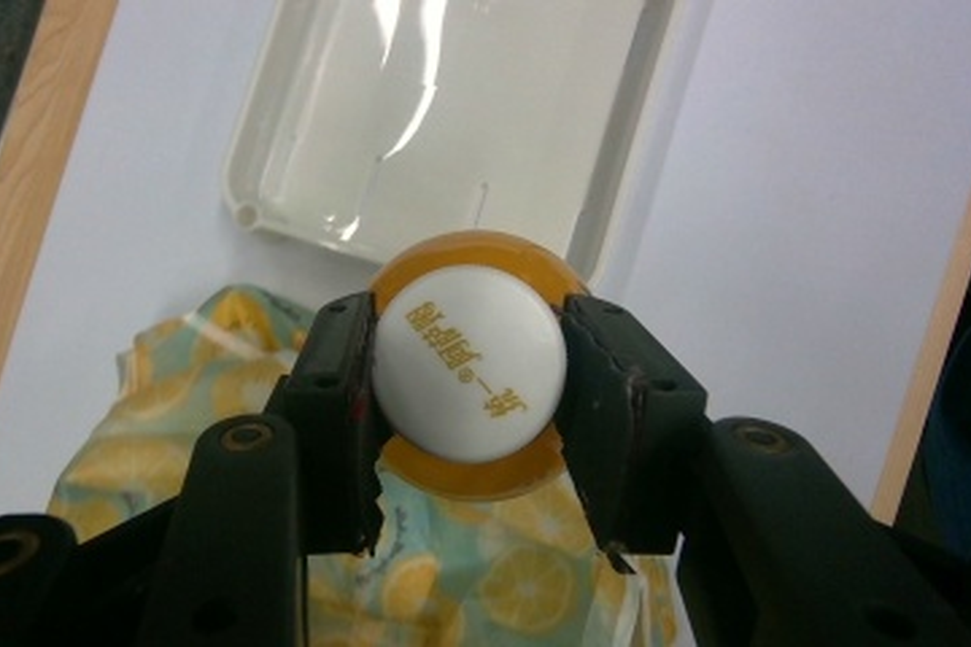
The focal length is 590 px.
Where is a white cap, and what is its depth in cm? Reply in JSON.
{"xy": [467, 370], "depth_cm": 9.2}
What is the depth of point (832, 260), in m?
0.294
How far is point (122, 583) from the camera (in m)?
0.064
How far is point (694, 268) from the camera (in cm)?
30.6
